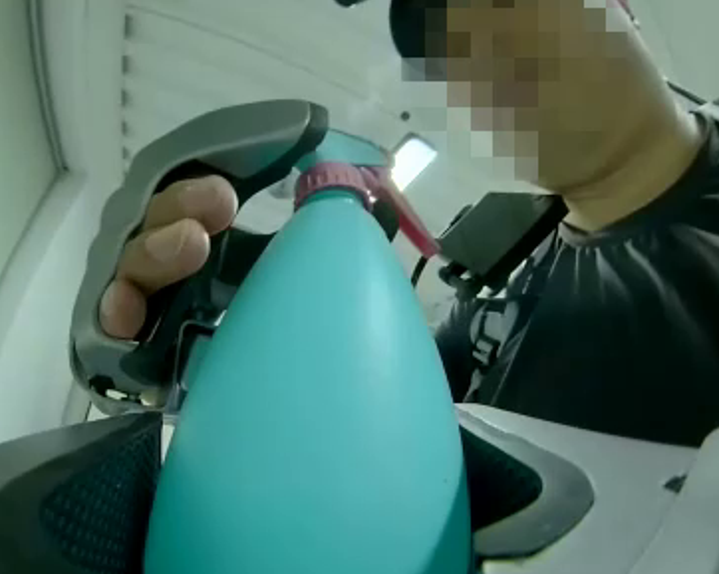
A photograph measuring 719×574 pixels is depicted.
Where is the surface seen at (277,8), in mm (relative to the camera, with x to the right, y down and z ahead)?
(-337, -1365, 1082)

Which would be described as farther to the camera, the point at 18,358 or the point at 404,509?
the point at 18,358

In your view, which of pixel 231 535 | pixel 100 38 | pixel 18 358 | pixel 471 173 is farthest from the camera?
pixel 471 173

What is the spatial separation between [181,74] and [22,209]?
4.198 ft

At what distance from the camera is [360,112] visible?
1692 millimetres

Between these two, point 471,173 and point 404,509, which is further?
point 471,173

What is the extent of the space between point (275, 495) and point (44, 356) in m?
2.52

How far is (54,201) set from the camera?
1.23m

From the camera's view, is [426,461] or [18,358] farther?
[18,358]

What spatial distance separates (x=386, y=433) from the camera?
68 millimetres

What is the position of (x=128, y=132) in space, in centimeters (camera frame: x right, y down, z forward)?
(-164.0, -113.2, 158.9)

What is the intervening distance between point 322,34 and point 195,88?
83.8 cm

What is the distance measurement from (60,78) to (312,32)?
4.552 ft

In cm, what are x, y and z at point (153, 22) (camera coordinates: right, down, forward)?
(-101.4, -140.6, 98.8)

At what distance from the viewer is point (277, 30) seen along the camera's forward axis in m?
1.18

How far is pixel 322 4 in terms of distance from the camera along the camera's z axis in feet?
3.60

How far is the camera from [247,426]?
6.5 centimetres

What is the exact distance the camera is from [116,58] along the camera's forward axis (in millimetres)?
1073

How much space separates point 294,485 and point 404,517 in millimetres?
26

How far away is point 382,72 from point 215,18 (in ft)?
3.11

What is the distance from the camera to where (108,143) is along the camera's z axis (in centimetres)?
150.2

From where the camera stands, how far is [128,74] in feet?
3.98

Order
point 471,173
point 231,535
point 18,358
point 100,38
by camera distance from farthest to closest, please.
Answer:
1. point 471,173
2. point 18,358
3. point 100,38
4. point 231,535
